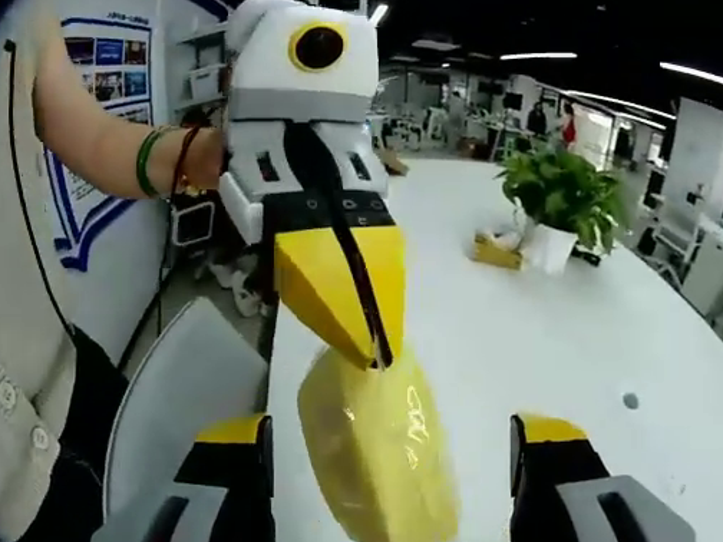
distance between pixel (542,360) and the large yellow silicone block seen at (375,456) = 49.0 cm
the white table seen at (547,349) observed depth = 47.0 cm
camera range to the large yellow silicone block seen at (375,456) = 8.7 cm
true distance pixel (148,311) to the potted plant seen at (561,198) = 231.0 cm
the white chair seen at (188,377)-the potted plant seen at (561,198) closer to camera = The white chair
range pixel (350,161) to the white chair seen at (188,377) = 33.9 cm
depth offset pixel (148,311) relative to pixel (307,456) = 139.3 cm
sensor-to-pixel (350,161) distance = 14.5 cm
